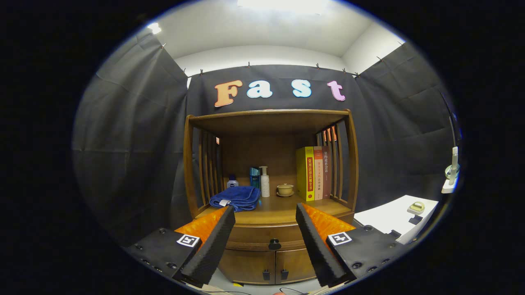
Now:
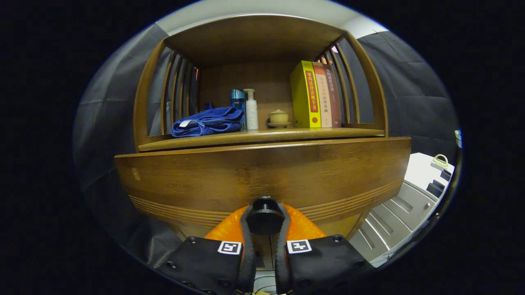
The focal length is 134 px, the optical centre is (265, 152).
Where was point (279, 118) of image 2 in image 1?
[285, 191]
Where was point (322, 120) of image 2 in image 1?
[316, 195]
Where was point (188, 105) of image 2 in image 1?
[215, 176]
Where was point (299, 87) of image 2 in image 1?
[302, 167]
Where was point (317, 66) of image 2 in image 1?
[317, 151]
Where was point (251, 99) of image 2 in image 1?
[264, 174]
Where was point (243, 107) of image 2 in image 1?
[258, 182]
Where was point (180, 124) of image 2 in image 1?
[219, 203]
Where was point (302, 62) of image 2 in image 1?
[305, 148]
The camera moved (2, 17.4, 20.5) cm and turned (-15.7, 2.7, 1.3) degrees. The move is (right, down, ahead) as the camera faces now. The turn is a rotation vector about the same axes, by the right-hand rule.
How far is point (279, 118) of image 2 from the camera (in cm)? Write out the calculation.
Match in image 1: (285, 191)
Lens distortion: too large to triangulate
Depth ≈ 47.0 cm
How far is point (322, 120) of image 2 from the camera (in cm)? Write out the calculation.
Match in image 1: (316, 195)
Lens distortion: too large to triangulate
Depth ≈ 39.0 cm
